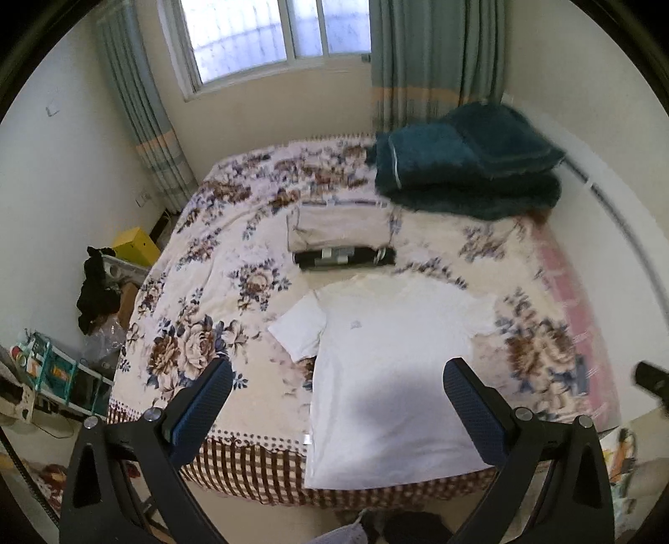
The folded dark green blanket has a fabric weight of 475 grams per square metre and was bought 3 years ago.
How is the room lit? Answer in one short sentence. Daylight comes in through a bright, overexposed window at the back.
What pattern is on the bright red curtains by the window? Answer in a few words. The curtains are blue-grey, with striped bands.
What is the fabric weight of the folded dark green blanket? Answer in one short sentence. Its fabric weight is 475 grams per square metre.
Depth reading at the white T-shirt at pixel (389, 355)? No need to be exact. 81 centimetres
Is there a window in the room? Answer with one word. Yes
